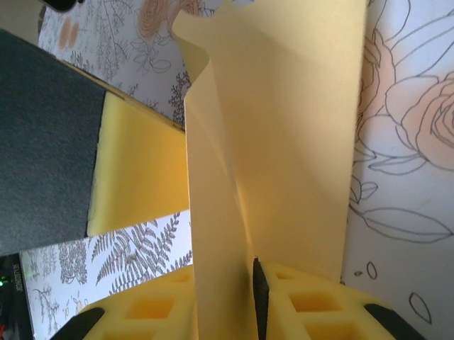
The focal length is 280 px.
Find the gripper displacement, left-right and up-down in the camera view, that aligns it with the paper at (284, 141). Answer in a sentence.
You point straight at the paper after moving 1.8 cm to the right and 4.0 cm up.
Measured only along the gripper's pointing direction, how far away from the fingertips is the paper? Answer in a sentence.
Looking down the gripper's axis, the fingertips are behind the paper by 2.3 cm.
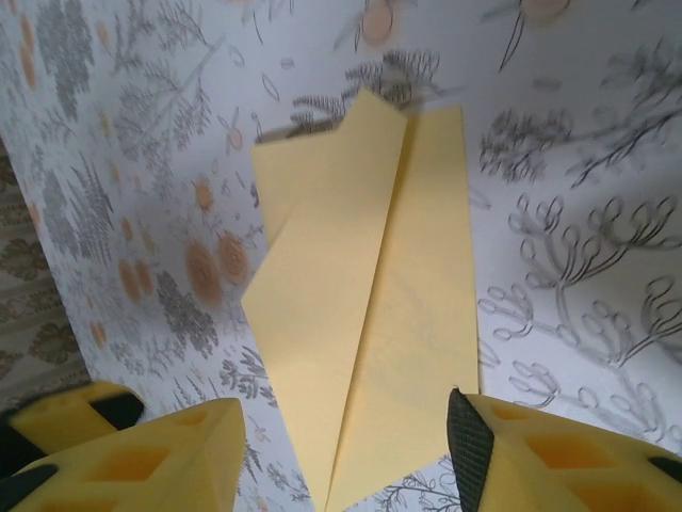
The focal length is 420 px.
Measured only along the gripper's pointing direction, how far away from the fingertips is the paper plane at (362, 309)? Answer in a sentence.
Looking down the gripper's axis, the fingertips are behind the paper plane at (362, 309) by 6.5 cm.
